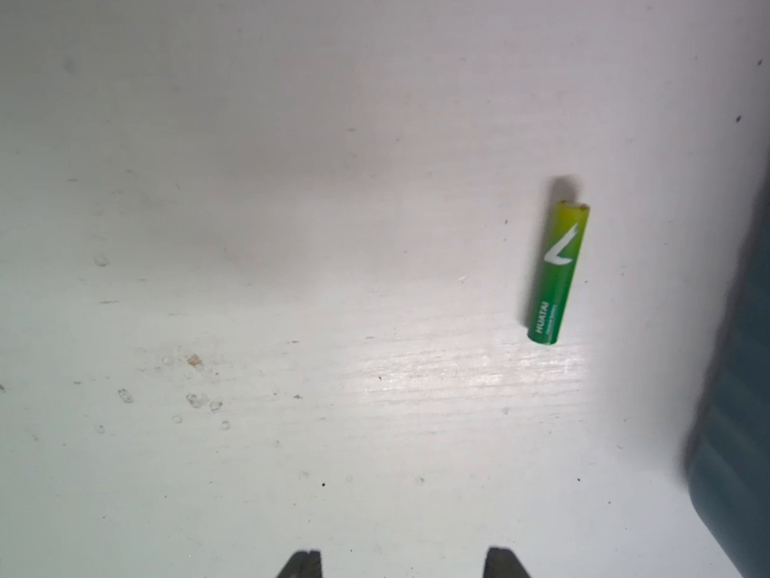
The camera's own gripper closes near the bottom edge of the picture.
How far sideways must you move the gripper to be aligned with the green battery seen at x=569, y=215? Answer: right 5 centimeters
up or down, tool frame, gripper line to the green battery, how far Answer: up 6 centimeters
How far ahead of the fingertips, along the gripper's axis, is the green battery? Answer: 6 centimeters
